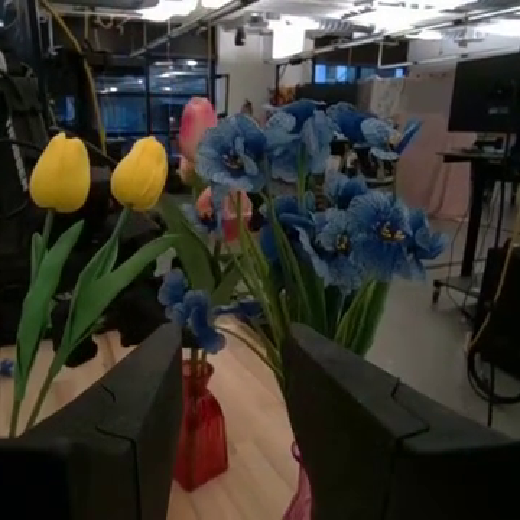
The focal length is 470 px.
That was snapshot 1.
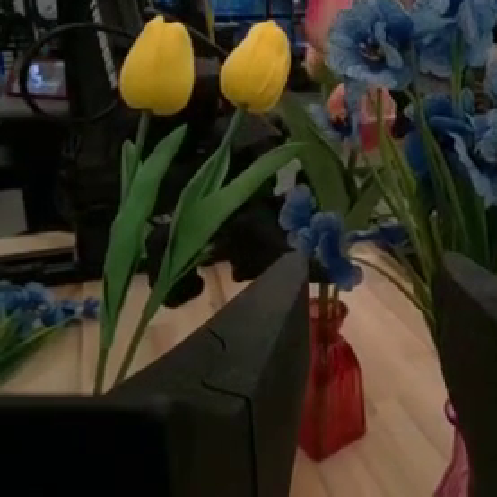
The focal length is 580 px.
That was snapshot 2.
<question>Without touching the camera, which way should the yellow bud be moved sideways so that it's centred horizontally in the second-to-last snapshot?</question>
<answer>right</answer>
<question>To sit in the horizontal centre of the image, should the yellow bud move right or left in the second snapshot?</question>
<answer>right</answer>
